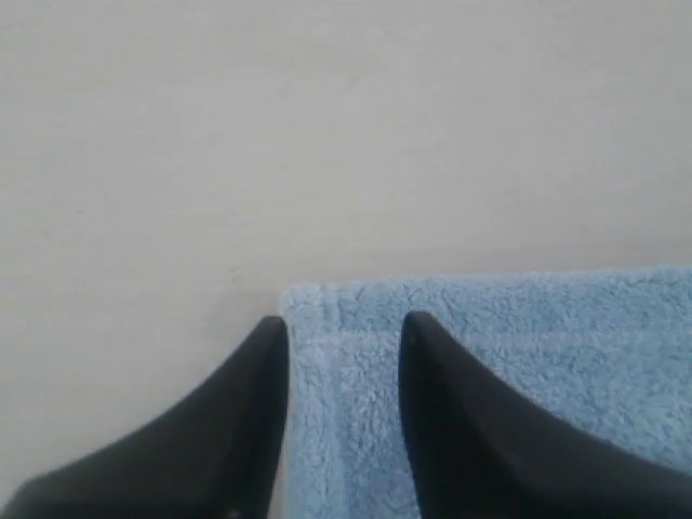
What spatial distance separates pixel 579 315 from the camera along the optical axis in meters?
0.184

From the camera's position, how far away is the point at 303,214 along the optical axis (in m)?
0.205

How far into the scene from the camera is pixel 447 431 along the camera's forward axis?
0.083 meters

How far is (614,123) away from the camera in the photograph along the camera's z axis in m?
0.213

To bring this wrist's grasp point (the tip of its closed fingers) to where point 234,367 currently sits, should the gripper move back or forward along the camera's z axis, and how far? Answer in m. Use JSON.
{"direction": "back", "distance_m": 0.029}

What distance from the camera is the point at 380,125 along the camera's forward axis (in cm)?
22.0

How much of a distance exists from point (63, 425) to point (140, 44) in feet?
0.547

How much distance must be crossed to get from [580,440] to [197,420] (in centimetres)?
5.0

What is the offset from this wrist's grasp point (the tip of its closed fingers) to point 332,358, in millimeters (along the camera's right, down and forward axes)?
(-6, 11, 64)

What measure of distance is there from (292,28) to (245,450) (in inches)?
8.51

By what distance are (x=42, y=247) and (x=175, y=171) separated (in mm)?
58

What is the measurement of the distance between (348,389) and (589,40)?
0.588ft

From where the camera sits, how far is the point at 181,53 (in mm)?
245

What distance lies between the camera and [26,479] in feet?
0.569

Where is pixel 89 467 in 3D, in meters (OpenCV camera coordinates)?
(-0.028, 0.026, 0.059)

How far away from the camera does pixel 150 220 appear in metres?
0.209

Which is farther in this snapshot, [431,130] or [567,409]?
[431,130]

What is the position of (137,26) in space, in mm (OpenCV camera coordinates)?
(-97, -99, 254)

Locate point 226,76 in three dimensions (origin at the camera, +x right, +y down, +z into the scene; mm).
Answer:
(-52, -71, 237)

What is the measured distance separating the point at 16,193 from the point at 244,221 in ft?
0.317

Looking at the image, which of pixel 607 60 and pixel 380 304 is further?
pixel 607 60

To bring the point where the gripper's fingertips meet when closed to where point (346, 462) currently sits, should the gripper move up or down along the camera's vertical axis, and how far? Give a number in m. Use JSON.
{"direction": "down", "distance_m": 0.040}

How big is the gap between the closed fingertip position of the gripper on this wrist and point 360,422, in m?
0.063

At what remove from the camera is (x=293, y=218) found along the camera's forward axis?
0.205 meters

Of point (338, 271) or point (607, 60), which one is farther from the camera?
point (607, 60)
